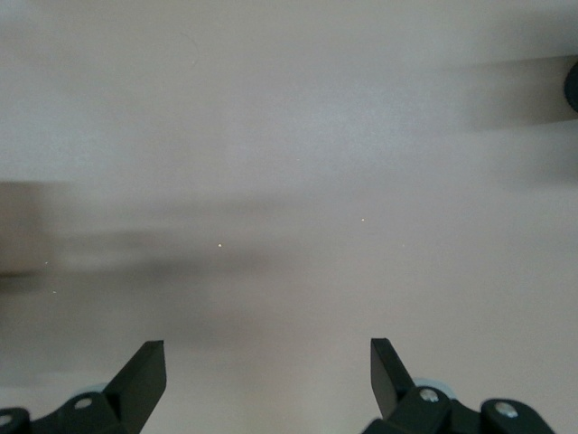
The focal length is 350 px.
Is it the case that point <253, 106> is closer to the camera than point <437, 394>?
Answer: No.
